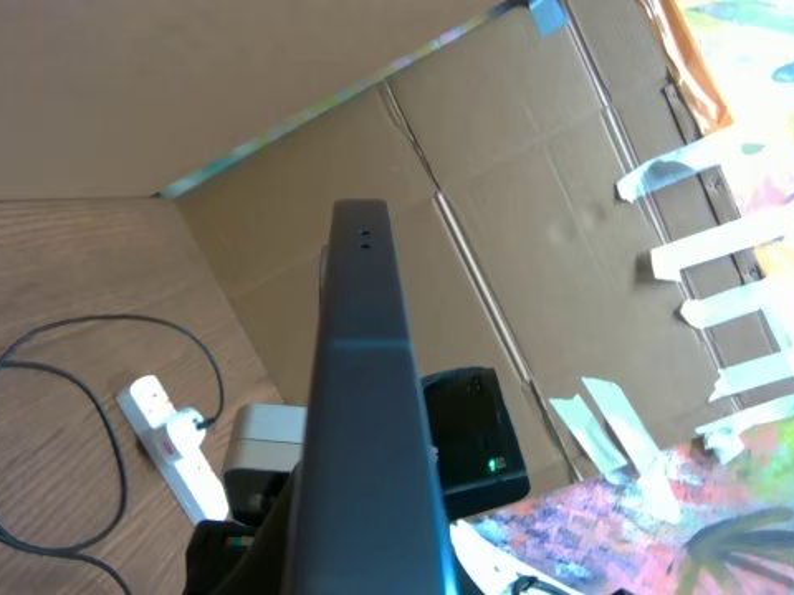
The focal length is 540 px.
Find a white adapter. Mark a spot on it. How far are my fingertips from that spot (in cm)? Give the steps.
Where the fingertips would meet: at (356, 488), depth ≈ 9.5 cm
White adapter: at (167, 430), depth ≈ 62.3 cm
Forward = object depth − fingertip depth = 62.3 − 9.5 = 52.8 cm
Right of the fingertips ≈ -22.5 cm
Down from the fingertips ≈ 12.0 cm
Straight-line distance = √(forward² + right² + down²) = √(52.8² + (-22.5)² + 12.0²) = 58.6 cm
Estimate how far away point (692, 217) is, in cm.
88.2
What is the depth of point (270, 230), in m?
0.988
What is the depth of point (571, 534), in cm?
102.6
